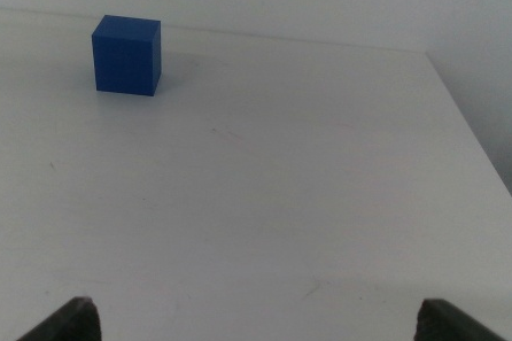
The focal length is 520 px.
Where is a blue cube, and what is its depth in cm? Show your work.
Location: (125, 54)
Opposite edges: (126, 17), (126, 93)
Span in the image = 93 - 17 = 76 px
Real span ≈ 6.7 cm
Depth = focal length · real span / span in the image = 520 · 6.7 / 76 = 45.8 cm
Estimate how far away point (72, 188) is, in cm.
36.0
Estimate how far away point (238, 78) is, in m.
0.523
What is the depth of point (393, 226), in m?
0.362
